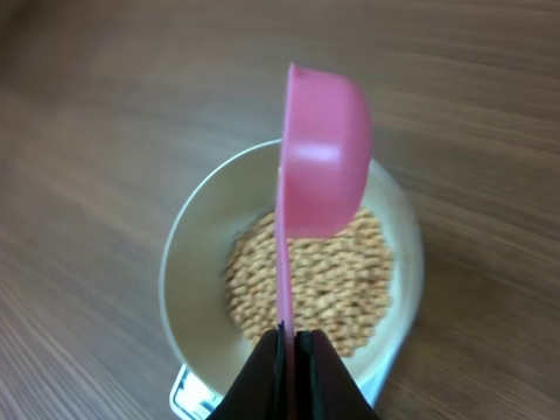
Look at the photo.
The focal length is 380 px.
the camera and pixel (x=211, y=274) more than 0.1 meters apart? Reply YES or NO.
YES
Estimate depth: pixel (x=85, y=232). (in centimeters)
Its depth is about 45 centimeters.
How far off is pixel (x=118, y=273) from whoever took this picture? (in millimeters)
Looks like 413 millimeters.
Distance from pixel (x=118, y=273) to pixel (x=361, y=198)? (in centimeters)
They're about 35 centimeters apart.
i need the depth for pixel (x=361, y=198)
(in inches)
The camera is 6 inches from pixel (x=361, y=198).
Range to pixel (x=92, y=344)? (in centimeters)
About 39 centimeters.
